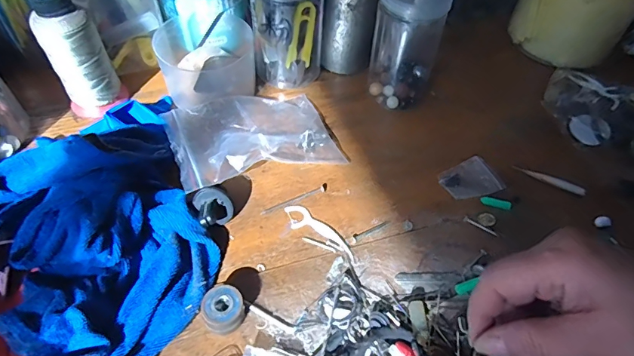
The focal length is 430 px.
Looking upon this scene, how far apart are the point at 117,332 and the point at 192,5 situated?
325 millimetres

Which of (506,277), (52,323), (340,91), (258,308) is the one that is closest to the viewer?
(506,277)

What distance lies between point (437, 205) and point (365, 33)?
19.7 cm

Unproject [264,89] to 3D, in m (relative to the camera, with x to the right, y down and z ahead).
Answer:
(-0.058, -0.098, 0.471)

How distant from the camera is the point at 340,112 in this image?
1.501 feet

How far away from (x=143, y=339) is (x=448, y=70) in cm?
41.7

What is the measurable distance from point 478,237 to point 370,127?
154 millimetres

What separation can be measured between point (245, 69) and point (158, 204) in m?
0.181

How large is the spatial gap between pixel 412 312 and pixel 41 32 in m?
0.384

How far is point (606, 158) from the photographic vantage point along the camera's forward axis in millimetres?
404

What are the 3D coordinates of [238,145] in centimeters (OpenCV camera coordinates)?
(-7.1, -3.0, 38.6)

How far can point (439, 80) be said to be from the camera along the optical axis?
482 mm

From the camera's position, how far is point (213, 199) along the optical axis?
1.161ft

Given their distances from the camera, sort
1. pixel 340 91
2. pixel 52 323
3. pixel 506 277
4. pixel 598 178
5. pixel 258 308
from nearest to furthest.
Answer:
pixel 506 277 → pixel 52 323 → pixel 258 308 → pixel 598 178 → pixel 340 91

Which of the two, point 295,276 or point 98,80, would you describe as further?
point 98,80

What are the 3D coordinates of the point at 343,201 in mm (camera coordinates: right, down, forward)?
(24, 21, 386)

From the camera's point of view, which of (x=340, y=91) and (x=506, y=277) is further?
(x=340, y=91)

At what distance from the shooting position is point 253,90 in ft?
1.523

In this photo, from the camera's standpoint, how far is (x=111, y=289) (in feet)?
1.001

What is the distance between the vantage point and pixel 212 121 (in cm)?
41.6

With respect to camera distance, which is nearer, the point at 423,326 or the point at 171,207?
the point at 423,326

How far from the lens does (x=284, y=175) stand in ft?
1.318

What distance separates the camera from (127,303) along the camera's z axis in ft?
0.966
